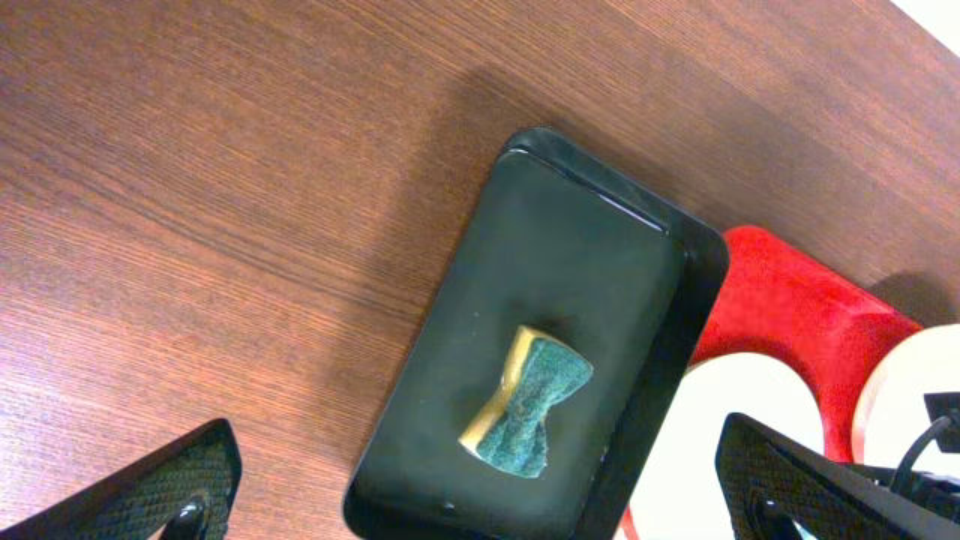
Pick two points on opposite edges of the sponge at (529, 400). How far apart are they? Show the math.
True size ~ 9.3 cm
Opposite edges: (494, 467), (561, 342)
Size in pixels = sqrt((561 - 494)**2 + (467 - 342)**2) = 142 px
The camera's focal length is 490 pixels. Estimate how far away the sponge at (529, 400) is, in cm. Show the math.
Distance = focal length * true size / size in pixels = 490 * 9.3 / 142 = 32.1 cm
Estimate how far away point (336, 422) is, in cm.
31.4
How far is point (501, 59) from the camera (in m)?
0.331
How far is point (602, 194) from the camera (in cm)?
35.2
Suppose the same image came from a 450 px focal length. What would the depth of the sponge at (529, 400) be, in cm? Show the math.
Distance = focal length * true size / size in pixels = 450 * 9.3 / 142 = 29.5 cm
